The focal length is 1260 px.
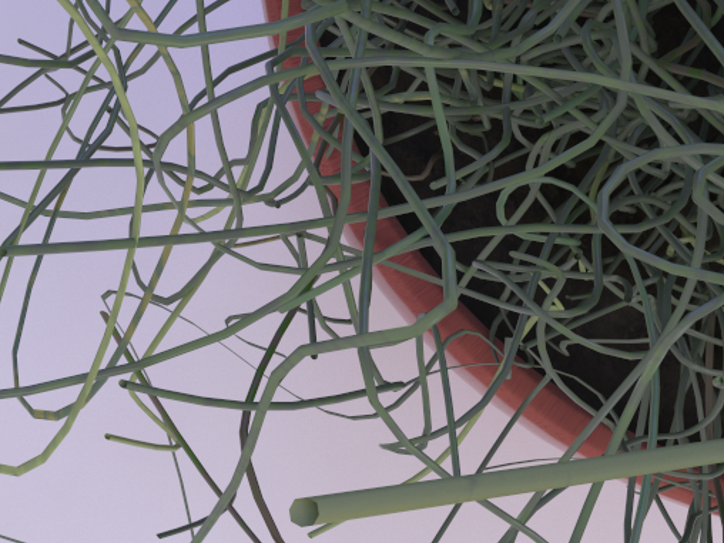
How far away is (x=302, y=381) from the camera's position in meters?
0.33

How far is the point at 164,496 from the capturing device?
1.08ft

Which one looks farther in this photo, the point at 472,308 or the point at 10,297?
the point at 10,297

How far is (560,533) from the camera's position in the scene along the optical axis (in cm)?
33

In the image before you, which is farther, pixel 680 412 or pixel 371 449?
pixel 371 449

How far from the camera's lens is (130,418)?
328 mm

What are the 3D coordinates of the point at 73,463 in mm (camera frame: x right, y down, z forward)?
(-76, 50, 328)

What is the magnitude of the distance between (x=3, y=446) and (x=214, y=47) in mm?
119

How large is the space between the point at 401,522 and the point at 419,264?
0.12 meters

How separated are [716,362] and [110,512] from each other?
167mm

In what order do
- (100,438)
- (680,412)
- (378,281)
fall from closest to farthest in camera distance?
(680,412), (378,281), (100,438)

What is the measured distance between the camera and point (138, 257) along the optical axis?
13.1 inches

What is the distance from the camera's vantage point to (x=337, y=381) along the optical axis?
331 mm

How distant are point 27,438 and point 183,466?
0.04 metres

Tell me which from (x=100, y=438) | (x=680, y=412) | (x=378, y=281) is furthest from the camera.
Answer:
(x=100, y=438)

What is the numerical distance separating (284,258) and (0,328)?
77 millimetres

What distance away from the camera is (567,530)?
0.33 meters

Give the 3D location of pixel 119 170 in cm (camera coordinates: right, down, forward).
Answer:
(-6, -3, 33)

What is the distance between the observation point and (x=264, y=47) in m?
0.34

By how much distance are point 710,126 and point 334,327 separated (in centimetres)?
12

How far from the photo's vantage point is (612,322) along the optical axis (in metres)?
0.24

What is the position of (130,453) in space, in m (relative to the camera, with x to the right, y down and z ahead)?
(-0.06, 0.05, 0.33)

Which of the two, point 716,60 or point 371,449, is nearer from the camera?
point 716,60
